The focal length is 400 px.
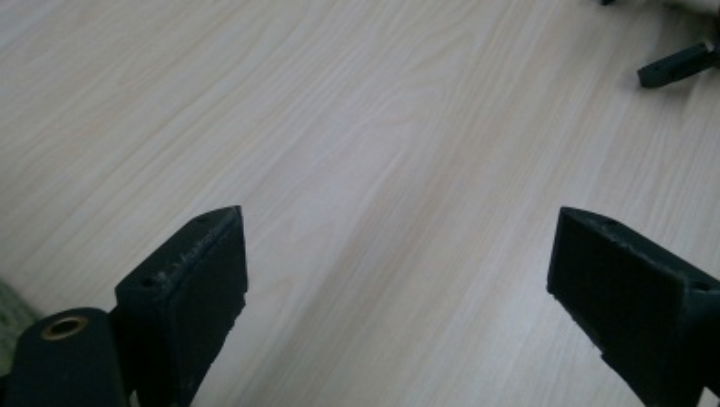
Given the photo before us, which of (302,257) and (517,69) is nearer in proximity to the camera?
(302,257)

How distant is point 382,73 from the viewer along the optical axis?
0.29 meters

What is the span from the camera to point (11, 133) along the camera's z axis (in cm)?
26.1

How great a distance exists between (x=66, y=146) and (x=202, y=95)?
92 mm

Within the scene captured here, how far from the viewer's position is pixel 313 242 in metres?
0.24

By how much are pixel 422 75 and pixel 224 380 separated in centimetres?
24.1

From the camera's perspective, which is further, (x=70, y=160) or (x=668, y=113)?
(x=668, y=113)

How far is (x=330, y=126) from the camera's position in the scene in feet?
0.89

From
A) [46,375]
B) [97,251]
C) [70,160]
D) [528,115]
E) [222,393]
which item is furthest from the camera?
[528,115]

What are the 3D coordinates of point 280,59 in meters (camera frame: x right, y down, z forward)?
(-0.059, -0.108, 0.295)

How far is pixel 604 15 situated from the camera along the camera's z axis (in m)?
0.34

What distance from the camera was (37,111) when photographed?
26.8 centimetres

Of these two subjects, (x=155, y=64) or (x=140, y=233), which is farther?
(x=155, y=64)

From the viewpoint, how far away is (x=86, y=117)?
267 mm

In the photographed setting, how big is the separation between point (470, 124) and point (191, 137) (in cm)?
19.1

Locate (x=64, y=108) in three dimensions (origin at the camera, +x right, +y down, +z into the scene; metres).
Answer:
(-0.202, -0.065, 0.269)

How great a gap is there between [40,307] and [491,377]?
0.25 metres

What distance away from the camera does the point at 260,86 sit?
284 millimetres

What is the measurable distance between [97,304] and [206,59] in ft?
0.59

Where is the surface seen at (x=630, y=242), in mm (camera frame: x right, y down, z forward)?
(52, 8, 75)

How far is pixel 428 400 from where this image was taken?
207 mm

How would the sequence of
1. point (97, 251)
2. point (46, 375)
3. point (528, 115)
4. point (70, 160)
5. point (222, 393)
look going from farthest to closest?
point (528, 115) → point (70, 160) → point (97, 251) → point (222, 393) → point (46, 375)

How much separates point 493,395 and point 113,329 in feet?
0.66
